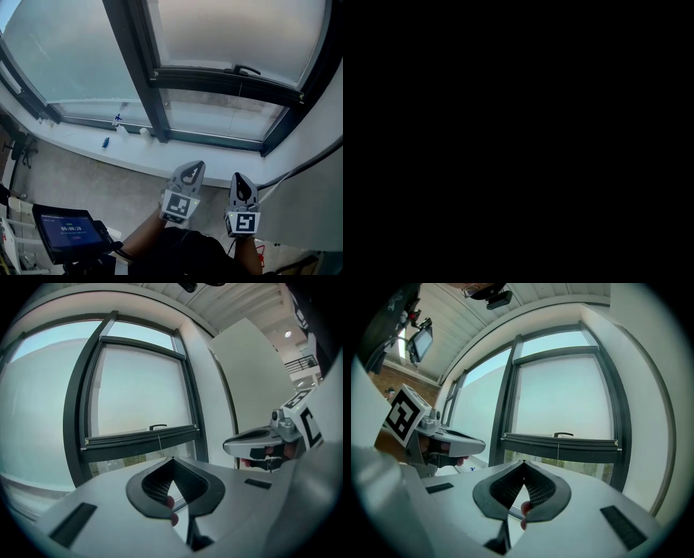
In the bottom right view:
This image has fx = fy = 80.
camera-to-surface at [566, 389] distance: 562 millimetres.
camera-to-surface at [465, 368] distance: 1661 millimetres.
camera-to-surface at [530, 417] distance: 657 millimetres.
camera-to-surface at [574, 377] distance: 543 millimetres.
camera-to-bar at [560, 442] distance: 468 millimetres.
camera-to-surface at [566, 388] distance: 563 millimetres.
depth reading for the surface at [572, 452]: 420 millimetres.
